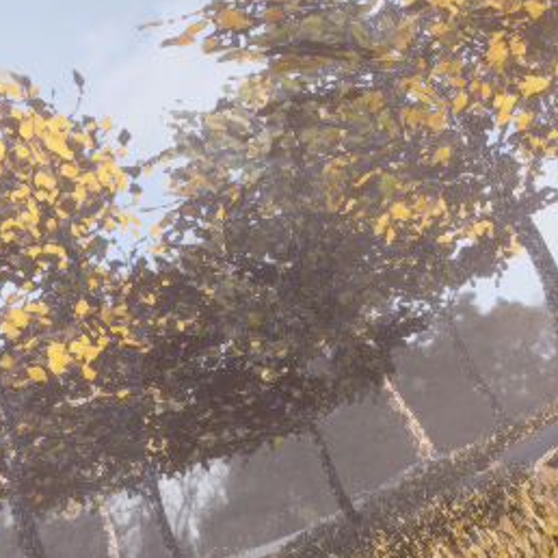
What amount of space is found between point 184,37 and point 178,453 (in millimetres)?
19648

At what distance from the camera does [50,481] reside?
4166 cm

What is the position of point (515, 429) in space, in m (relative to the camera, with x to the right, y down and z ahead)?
(15.96, 9.94, 44.49)

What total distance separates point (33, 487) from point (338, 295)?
21069 millimetres

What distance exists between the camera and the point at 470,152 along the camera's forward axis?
119ft

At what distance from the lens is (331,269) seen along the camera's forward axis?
125ft

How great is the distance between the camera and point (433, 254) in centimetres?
4330

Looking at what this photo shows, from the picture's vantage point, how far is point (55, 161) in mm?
43401

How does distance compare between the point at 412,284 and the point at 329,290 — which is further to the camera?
the point at 412,284

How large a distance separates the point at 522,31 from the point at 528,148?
10.5 meters

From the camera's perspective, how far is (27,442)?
4585 cm

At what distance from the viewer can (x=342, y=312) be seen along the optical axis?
34.2 m

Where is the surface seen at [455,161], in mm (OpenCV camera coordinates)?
(12278, -8143, 45735)

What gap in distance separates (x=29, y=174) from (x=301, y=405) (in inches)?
920

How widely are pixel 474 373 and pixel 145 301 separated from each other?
2340 cm

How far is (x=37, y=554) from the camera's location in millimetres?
40553

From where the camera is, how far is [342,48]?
26.6m

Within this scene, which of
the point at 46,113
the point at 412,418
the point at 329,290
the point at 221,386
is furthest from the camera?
the point at 412,418

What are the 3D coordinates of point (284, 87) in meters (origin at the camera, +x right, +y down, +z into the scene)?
(0.54, -9.97, 35.80)

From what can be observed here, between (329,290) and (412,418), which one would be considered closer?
(329,290)

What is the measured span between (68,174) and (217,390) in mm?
18973

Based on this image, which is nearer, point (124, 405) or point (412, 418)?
point (124, 405)

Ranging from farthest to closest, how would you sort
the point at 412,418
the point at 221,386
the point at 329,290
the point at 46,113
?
the point at 412,418, the point at 46,113, the point at 329,290, the point at 221,386
